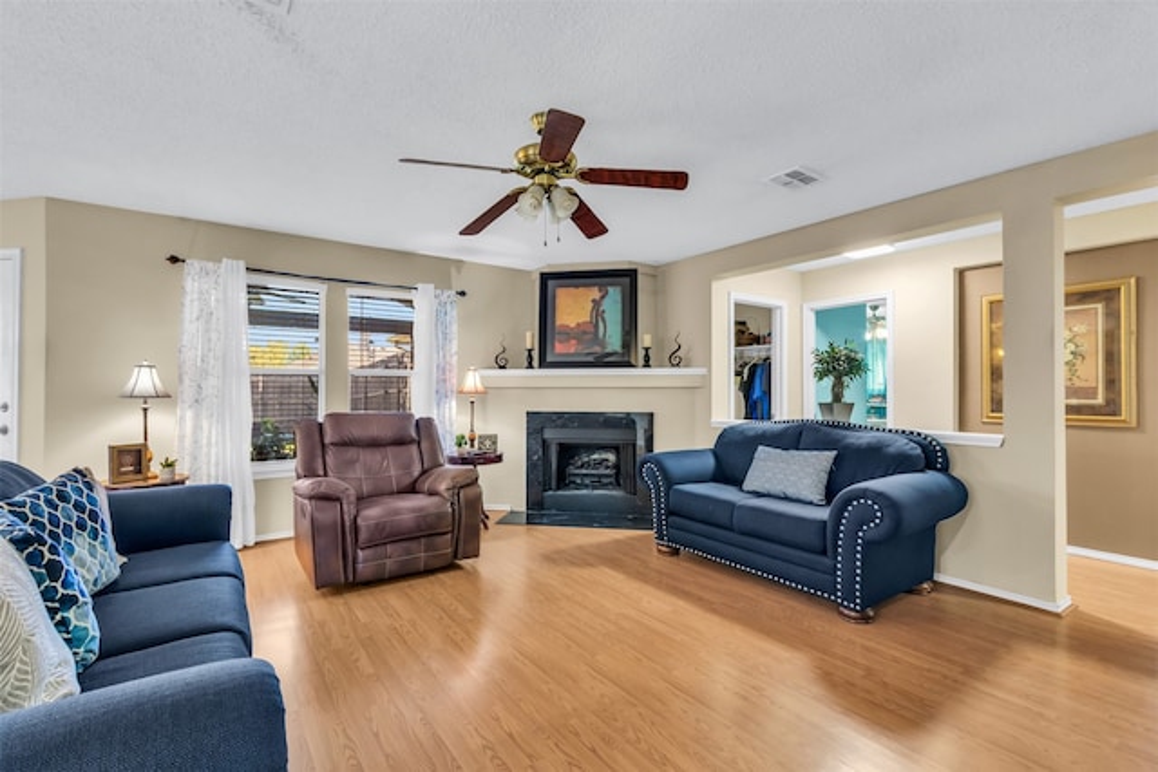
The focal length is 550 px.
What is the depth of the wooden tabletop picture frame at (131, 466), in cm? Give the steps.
Edge pixels: (108, 464), (149, 464)
Actual size ≈ 26.7 cm
Size in the image = 149 - 108 = 41 px
Distance = focal length · actual size / size in the image = 550 · 26.7 / 41 = 358.2 cm
